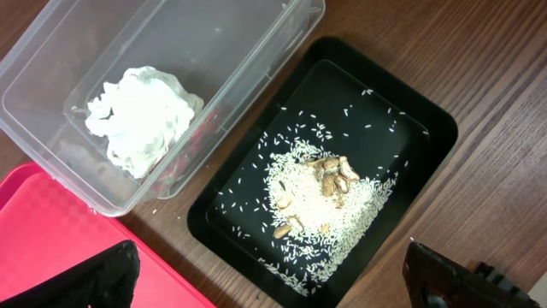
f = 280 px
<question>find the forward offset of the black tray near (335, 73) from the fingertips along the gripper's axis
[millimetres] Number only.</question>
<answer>276</answer>
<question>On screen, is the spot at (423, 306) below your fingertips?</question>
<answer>yes</answer>
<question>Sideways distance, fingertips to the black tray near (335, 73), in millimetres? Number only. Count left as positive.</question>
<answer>-77</answer>
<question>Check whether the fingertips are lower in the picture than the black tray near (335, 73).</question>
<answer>yes</answer>
